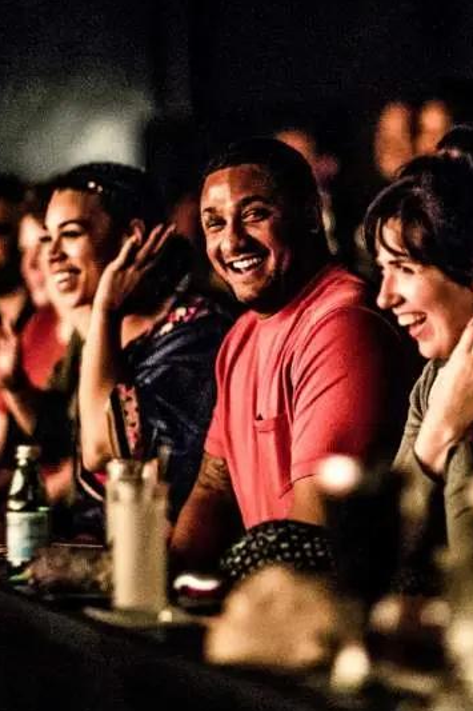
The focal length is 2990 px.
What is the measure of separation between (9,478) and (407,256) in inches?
99.4

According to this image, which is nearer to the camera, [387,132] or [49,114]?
[387,132]

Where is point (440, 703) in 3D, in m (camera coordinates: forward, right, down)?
(3.07, 0.21, 0.36)

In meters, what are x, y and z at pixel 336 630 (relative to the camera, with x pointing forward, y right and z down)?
(3.52, 0.12, 0.32)

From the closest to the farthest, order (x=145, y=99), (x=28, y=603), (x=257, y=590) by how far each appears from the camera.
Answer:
1. (x=257, y=590)
2. (x=28, y=603)
3. (x=145, y=99)

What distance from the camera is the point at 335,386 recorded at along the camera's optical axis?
426 centimetres

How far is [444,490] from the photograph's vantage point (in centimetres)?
371

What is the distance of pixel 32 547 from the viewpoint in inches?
191

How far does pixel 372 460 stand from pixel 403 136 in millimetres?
450

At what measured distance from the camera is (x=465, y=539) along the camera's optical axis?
3.53m

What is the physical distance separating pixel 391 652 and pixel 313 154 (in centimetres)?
111

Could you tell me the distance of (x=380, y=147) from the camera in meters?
4.00

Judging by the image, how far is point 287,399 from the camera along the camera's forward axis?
4.46 m

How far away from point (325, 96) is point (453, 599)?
1317 millimetres

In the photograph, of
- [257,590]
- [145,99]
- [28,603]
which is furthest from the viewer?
[145,99]

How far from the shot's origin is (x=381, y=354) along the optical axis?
13.4 feet

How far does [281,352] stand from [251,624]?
0.95 m

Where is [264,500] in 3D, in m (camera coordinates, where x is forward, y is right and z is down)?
(4.57, 0.04, 0.22)

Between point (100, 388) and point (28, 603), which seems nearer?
point (28, 603)

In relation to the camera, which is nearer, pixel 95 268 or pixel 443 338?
pixel 443 338

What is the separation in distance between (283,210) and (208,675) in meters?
1.08

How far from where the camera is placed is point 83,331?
228 inches

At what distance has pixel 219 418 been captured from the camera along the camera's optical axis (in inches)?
192
